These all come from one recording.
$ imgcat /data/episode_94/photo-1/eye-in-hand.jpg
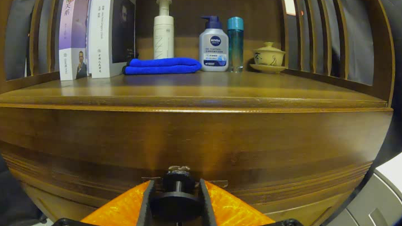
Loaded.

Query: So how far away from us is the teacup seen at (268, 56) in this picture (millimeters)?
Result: roughly 368 millimeters
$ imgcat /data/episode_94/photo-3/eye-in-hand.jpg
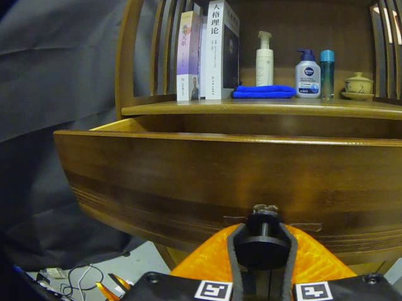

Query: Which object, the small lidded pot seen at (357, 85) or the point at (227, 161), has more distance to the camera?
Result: the small lidded pot seen at (357, 85)
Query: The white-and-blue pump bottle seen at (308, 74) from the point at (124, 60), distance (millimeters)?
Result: roughly 395 millimeters
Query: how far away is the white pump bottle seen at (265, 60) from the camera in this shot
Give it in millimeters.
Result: roughly 435 millimeters
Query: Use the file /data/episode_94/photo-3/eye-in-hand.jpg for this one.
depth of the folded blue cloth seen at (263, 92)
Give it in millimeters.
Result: roughly 407 millimeters
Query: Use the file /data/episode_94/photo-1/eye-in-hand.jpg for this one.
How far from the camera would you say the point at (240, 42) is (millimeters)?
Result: roughly 357 millimeters
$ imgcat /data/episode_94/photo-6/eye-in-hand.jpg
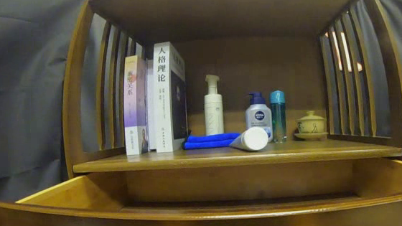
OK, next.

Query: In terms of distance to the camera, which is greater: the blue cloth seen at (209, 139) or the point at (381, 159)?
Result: the blue cloth seen at (209, 139)
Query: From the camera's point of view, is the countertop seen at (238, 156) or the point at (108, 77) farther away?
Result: the point at (108, 77)
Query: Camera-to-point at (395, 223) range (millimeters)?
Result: roughly 98 millimeters
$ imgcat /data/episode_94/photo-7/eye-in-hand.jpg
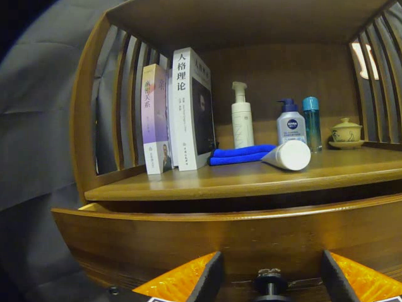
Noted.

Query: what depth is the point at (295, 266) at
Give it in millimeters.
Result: roughly 116 millimeters
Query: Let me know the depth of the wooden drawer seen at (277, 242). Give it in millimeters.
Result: roughly 121 millimeters
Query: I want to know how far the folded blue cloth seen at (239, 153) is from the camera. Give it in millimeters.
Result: roughly 379 millimeters
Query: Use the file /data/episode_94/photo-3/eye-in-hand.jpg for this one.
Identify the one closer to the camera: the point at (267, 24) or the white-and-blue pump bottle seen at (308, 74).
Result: the white-and-blue pump bottle seen at (308, 74)
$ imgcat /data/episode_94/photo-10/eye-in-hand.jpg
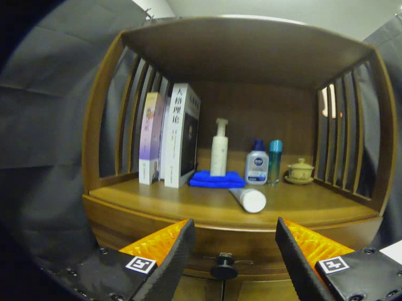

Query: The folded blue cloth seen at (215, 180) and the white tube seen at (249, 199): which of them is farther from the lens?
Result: the folded blue cloth
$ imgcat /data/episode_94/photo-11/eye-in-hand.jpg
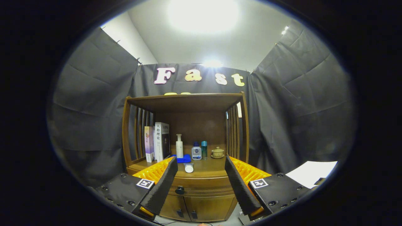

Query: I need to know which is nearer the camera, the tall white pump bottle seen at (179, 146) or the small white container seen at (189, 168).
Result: the small white container
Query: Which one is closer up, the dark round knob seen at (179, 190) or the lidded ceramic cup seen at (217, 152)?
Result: the dark round knob
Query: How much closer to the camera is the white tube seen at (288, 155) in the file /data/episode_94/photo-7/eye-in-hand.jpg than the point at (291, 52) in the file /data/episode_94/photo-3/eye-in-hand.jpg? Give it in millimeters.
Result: 271 millimeters
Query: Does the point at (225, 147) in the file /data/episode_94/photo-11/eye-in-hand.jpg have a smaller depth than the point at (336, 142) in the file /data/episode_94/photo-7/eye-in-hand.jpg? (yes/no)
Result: no
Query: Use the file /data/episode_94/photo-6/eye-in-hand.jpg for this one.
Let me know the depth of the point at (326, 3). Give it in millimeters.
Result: roughly 429 millimeters
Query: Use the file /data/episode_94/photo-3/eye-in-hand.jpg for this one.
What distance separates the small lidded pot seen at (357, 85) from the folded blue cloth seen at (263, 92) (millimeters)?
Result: roughly 235 millimeters
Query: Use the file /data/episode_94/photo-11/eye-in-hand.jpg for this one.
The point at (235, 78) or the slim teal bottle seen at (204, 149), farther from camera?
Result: the point at (235, 78)
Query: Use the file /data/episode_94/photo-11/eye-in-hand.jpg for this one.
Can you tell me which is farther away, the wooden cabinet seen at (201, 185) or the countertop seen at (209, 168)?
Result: the countertop
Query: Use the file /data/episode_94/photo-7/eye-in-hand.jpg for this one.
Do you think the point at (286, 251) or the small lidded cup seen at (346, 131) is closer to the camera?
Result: the point at (286, 251)
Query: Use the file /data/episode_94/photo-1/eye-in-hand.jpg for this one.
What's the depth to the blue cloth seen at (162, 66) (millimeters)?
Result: roughly 304 millimeters
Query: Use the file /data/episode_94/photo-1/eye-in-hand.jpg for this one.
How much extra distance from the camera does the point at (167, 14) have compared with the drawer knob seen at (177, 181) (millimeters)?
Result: roughly 206 millimeters
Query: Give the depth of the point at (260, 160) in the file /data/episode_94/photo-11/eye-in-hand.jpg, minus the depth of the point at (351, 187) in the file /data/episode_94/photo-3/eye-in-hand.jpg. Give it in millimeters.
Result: 869 millimeters
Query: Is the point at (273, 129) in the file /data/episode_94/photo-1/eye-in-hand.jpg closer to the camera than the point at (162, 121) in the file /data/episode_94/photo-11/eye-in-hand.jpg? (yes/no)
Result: yes
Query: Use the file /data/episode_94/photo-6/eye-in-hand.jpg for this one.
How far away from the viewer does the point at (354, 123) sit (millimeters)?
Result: roughly 447 millimeters
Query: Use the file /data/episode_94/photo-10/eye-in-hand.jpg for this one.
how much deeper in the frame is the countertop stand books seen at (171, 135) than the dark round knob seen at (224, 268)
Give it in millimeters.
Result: roughly 206 millimeters
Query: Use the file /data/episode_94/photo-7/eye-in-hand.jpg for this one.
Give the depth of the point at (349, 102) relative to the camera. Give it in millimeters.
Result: roughly 432 millimeters
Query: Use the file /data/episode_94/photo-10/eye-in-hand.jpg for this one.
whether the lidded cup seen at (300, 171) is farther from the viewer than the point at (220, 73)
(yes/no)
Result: no
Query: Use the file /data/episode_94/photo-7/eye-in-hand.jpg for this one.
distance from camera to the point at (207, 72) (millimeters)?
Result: roughly 486 millimeters
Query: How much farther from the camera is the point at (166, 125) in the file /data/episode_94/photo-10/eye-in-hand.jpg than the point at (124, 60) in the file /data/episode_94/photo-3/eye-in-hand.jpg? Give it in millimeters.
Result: 91 millimeters
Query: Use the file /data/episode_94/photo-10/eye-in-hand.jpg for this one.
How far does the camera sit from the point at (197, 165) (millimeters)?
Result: roughly 541 millimeters
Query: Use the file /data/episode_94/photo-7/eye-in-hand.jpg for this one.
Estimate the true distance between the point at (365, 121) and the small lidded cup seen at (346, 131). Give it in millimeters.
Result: roughly 114 millimeters
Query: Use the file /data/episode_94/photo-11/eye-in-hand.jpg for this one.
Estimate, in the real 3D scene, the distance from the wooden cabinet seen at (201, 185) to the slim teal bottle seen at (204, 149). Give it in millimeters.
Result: roughly 290 millimeters
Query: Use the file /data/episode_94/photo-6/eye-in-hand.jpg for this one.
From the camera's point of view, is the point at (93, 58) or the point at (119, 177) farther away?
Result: the point at (93, 58)
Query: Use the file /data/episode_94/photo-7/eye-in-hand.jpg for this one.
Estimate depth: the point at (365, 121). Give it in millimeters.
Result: roughly 400 millimeters
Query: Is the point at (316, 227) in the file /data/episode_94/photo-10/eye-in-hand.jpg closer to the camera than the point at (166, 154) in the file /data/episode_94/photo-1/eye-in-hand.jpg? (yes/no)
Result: no
